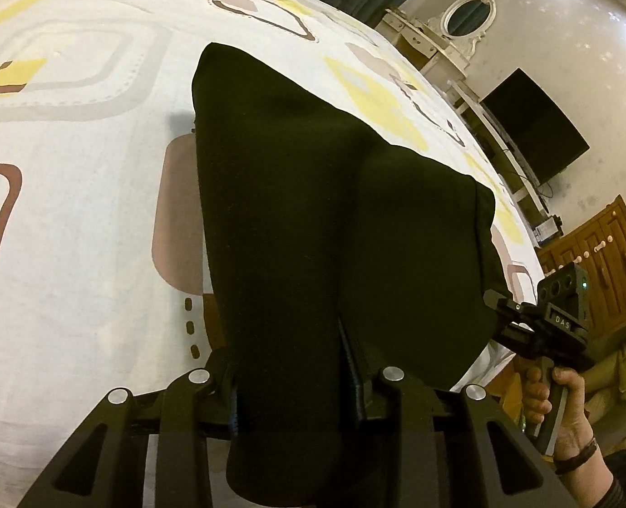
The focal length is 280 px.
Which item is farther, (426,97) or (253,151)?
(426,97)

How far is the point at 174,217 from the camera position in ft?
0.457

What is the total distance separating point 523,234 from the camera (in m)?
0.694

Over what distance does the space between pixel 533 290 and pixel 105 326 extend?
0.773 meters

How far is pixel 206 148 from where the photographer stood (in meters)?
0.112

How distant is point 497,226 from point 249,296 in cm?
60.2

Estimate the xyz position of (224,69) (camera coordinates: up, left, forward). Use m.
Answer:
(0.110, 0.050, 0.133)

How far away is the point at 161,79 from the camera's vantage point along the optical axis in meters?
0.183

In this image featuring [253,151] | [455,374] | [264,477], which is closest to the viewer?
[264,477]

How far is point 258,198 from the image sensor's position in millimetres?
103

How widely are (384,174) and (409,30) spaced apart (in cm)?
284.9

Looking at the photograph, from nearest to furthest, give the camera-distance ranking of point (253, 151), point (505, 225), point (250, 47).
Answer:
point (253, 151)
point (250, 47)
point (505, 225)

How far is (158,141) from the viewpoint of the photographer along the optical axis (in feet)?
0.507

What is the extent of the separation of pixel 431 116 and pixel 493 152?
147.0 centimetres

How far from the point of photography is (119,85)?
0.155 metres

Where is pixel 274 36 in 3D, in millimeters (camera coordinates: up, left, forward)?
(367, 58, 362)

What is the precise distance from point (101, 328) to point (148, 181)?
0.088 metres

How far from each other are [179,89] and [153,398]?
23.2 cm

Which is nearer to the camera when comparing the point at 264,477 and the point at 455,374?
the point at 264,477

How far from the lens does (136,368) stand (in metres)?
0.096

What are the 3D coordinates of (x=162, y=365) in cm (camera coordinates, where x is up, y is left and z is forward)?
(-5.0, 6.6, 10.3)

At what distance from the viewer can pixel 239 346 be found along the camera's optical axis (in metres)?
0.080

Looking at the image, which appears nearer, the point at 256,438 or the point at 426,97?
the point at 256,438
